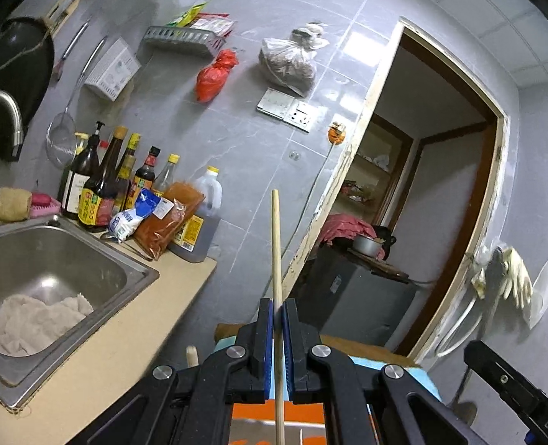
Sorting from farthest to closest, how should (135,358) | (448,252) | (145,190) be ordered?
1. (448,252)
2. (145,190)
3. (135,358)

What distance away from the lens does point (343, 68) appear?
2.091ft

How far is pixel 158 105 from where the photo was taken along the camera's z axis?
2.064ft

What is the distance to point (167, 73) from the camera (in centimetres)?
61.6

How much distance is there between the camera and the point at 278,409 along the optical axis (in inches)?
3.77

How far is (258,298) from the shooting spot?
2.342ft

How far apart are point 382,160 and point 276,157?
1.655m

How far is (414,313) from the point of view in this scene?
1118mm

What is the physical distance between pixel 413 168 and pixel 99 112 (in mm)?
2154

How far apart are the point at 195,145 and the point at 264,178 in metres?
0.231

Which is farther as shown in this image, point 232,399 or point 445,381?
point 445,381

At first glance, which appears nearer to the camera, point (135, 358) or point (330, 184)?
point (135, 358)

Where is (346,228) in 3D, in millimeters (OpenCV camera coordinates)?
(542, 37, 1710)

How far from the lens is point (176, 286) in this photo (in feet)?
1.455

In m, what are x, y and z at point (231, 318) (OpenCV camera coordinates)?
(-0.141, 0.310, 0.715)

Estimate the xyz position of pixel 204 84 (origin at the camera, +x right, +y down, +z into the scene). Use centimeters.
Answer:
(-19.1, -38.7, 55.4)

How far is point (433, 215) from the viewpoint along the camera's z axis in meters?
1.331

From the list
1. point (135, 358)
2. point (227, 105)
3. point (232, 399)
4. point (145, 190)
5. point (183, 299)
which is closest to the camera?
point (232, 399)

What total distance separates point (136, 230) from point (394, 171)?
2.052 m

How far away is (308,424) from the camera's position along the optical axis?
0.111 metres

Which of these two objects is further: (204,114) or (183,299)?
(204,114)

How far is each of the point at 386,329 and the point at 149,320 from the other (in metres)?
1.303

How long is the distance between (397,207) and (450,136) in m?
0.778
